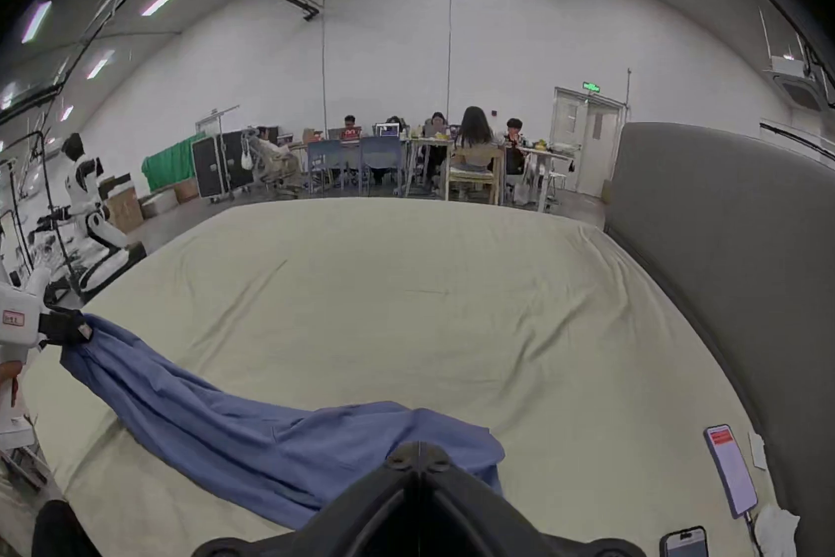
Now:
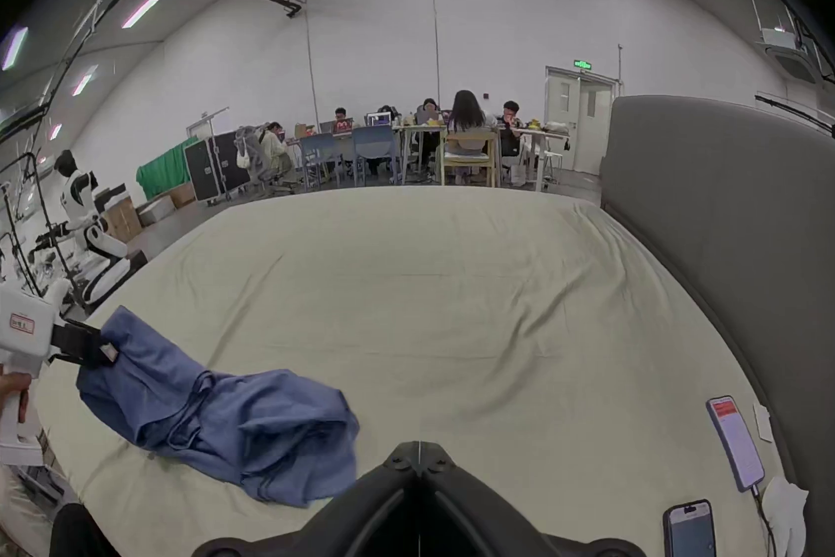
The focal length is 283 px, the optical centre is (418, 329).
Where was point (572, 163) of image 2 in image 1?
[575, 184]
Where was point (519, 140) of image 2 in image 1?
[524, 159]
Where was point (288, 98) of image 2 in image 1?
[298, 101]
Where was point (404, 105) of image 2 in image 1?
[412, 117]
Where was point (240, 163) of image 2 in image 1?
[244, 164]
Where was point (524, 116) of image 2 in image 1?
[530, 135]
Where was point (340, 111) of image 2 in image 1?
[349, 119]
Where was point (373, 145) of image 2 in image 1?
[380, 155]
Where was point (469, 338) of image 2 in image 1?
[473, 359]
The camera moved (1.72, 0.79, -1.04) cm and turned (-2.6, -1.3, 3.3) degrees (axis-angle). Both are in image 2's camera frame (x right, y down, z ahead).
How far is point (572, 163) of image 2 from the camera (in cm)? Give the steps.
Same point in image 1: (575, 184)
Lens distortion: too large to triangulate
Depth by eye ≈ 474.9 cm
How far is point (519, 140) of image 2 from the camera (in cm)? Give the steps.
Same point in image 1: (524, 159)
Lens distortion: too large to triangulate
Depth by eye ≈ 329.5 cm
